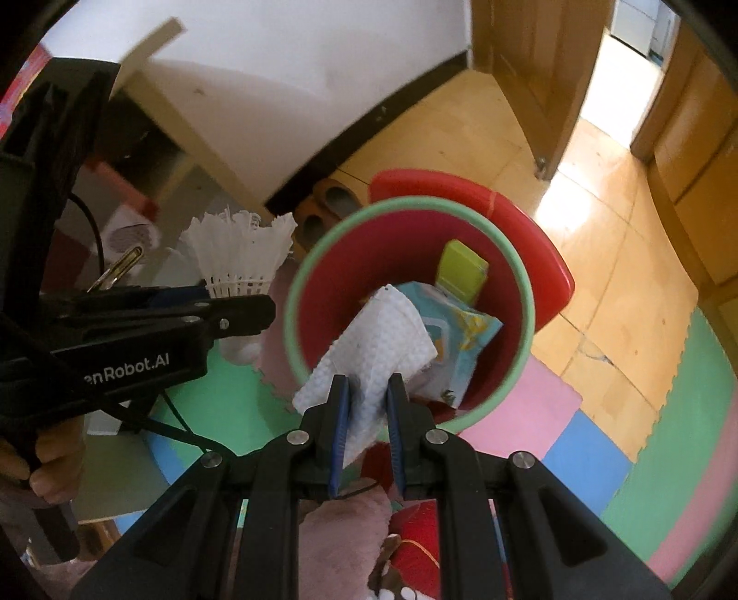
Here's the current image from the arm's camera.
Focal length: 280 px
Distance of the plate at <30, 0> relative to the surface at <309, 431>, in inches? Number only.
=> plate not found
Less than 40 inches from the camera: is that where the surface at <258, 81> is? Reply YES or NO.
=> YES
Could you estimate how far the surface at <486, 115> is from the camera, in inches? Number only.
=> 35.0
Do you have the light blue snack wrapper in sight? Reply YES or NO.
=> YES
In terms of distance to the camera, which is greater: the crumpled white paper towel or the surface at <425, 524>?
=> surface at <425, 524>
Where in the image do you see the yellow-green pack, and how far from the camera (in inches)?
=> <461, 267>, 11.7 inches
